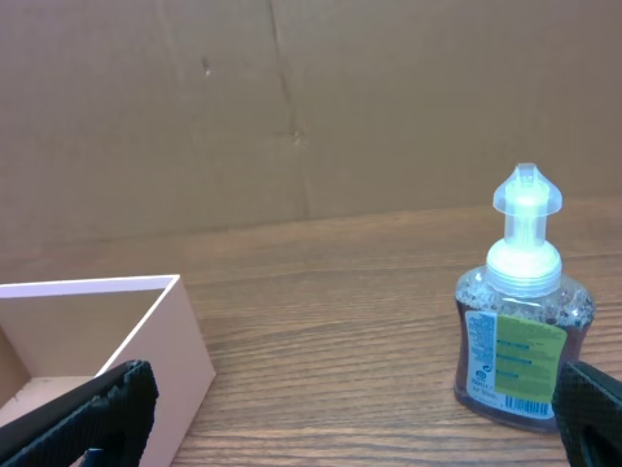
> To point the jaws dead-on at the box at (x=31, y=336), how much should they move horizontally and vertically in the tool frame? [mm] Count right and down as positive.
[-280, 165]
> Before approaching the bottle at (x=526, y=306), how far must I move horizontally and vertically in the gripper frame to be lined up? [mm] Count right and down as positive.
[101, 68]
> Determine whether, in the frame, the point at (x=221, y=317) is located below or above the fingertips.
Above
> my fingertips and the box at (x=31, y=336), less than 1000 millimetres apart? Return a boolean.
True
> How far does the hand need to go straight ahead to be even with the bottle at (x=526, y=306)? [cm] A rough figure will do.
13
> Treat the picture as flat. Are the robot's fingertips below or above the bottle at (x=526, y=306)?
Below
